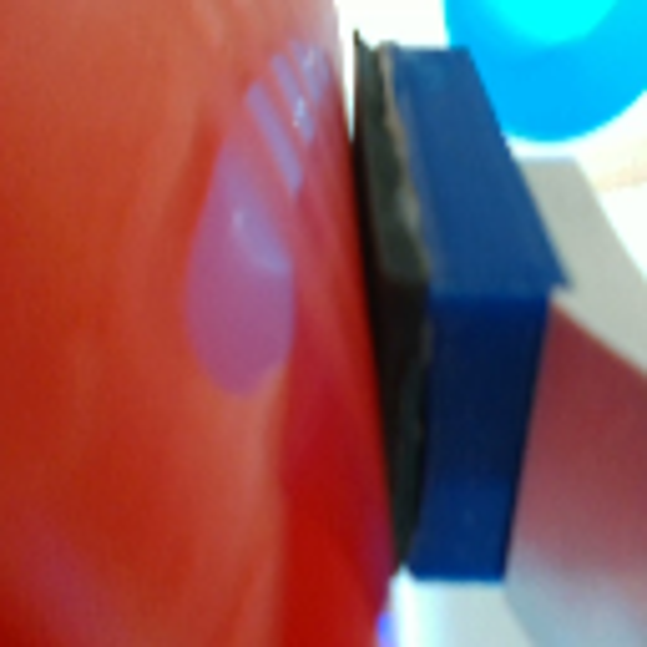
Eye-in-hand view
The point at (528, 103) has a depth from the camera of 29.6 cm.
The camera's distance to the point at (533, 27) comes out to 30.4 cm.
The point at (497, 53) has a depth from the camera of 30.1 cm.
